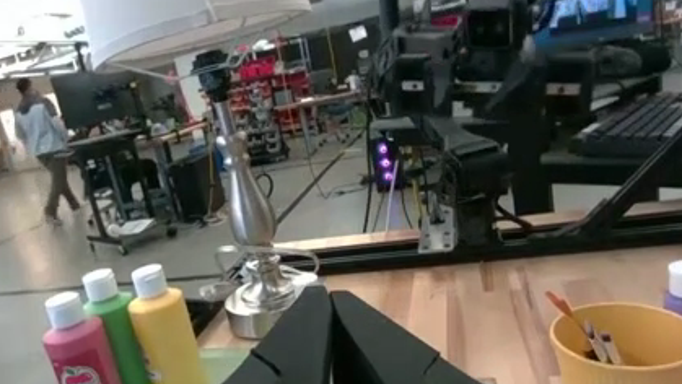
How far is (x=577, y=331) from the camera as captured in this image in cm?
36.1

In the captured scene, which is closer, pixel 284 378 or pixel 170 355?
pixel 284 378

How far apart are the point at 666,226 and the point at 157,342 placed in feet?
1.683

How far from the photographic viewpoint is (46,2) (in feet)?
14.663

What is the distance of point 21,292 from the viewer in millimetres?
2976

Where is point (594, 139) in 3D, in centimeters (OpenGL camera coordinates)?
(32.4, 6.7, -72.4)

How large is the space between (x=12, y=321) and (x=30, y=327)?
220 millimetres

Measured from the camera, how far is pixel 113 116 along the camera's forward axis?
341.1cm

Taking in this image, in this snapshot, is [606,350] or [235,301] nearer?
[606,350]

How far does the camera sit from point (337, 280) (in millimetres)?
606

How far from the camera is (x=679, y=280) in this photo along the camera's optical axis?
34.6 cm

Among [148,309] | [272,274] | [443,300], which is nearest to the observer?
[148,309]

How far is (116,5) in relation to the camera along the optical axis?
44.0 centimetres

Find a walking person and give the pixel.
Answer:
(48, 140)

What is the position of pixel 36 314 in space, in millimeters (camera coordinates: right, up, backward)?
(-1654, -666, -2657)

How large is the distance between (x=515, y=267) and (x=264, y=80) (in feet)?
13.841

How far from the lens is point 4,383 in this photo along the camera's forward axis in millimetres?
2091

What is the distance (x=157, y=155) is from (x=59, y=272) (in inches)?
39.01
